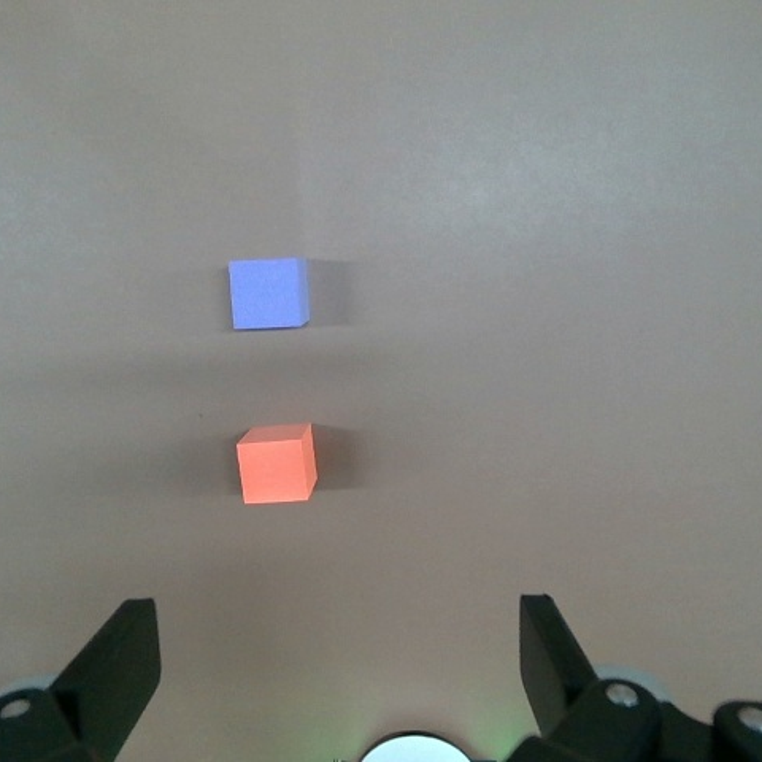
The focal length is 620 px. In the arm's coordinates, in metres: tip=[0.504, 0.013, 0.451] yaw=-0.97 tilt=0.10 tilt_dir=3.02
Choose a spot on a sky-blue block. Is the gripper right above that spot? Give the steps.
Sky-blue block: pixel (269, 286)
Spot straight below the gripper: (394, 356)
Gap right in the picture: about -0.107 m
Gap up in the picture: about 0.072 m
Picture right, in the arm's axes = (cos(yaw), sin(yaw)) = (cos(-0.97), sin(-0.97)) = (0.565, -0.825)
Picture up, in the arm's axes = (-sin(yaw), cos(yaw)) = (0.825, 0.565)
Move = gap right * picture right + gap up * picture up = -0.107 * (0.565, -0.825) + 0.072 * (0.825, 0.565) = (-0.001, 0.129) m
Target = tip + move = (0.504, 0.013) + (-0.001, 0.129) = (0.503, 0.142) m
Length of the move = sqrt((-0.001)^2 + 0.129^2) = 0.129 m
Lined up (within 0.02 m)? 0.129 >= 0.02, so no
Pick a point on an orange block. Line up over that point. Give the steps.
Orange block: pixel (275, 453)
Spot straight below the gripper: (394, 356)
Gap right in the picture: about -0.110 m
Gap up in the picture: about -0.081 m
Picture right, in the arm's axes = (cos(yaw), sin(yaw)) = (cos(-0.97), sin(-0.97)) = (0.565, -0.825)
Picture up, in the arm's axes = (-sin(yaw), cos(yaw)) = (0.825, 0.565)
Move = gap right * picture right + gap up * picture up = -0.110 * (0.565, -0.825) + (-0.081) * (0.825, 0.565) = (-0.129, 0.045) m
Target = tip + move = (0.504, 0.013) + (-0.129, 0.045) = (0.375, 0.058) m
Length of the move = sqrt((-0.129)^2 + 0.045^2) = 0.137 m
Lined up before moving (within 0.02 m)? 0.137 >= 0.02, so no
